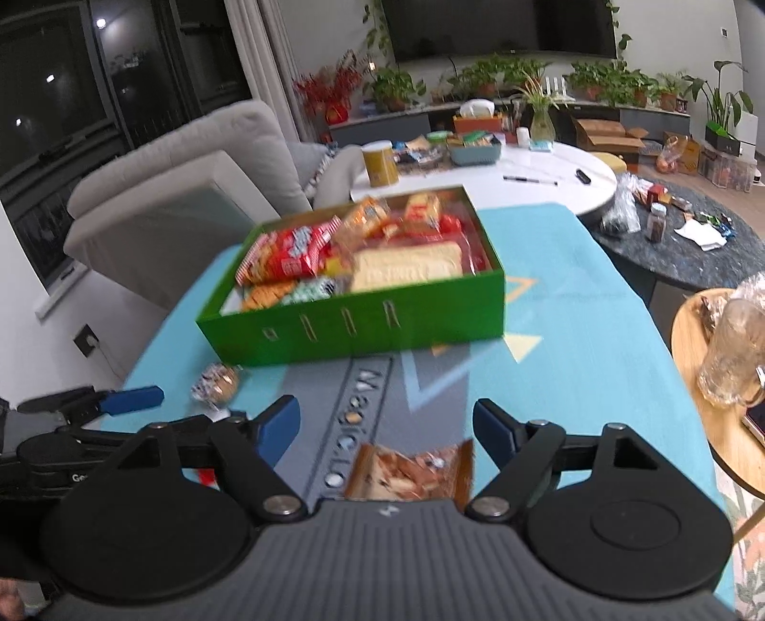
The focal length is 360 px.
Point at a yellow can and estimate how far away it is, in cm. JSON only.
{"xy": [380, 163], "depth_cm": 88.5}
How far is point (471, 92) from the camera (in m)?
1.93
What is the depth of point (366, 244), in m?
0.34
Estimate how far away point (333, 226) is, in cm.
38.4
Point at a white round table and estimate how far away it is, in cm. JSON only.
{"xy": [526, 177], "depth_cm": 80.8}
